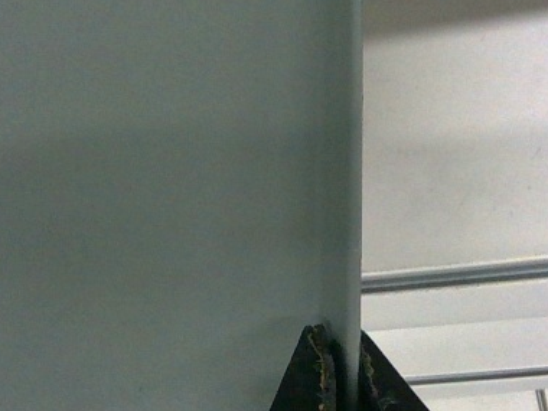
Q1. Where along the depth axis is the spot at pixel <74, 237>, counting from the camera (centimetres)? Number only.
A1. 13

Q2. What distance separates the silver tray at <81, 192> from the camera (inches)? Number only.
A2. 5

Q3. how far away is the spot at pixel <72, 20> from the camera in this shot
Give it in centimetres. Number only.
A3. 15

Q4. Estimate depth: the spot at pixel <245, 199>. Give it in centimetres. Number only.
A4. 12

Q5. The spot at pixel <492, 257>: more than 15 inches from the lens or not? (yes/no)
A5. no

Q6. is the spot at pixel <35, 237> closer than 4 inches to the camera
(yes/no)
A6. no

